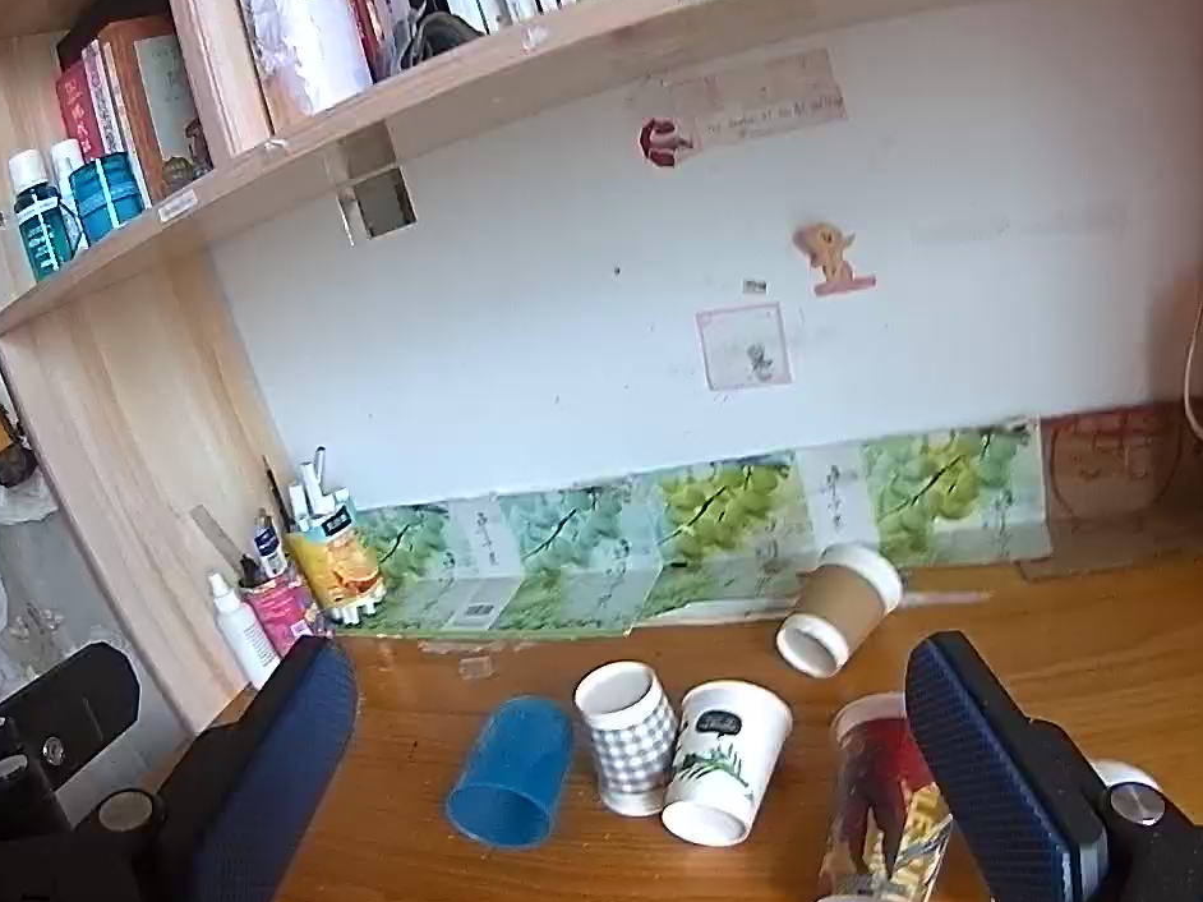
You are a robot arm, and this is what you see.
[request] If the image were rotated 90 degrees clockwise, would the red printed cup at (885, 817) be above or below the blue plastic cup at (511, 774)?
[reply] below
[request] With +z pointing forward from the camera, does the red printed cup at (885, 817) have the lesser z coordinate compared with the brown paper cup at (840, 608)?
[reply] yes
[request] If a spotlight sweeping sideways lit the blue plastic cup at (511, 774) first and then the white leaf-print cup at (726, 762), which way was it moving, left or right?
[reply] right
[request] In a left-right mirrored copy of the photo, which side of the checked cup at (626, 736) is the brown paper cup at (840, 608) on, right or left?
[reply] left
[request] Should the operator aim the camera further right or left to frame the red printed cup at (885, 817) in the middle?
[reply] right
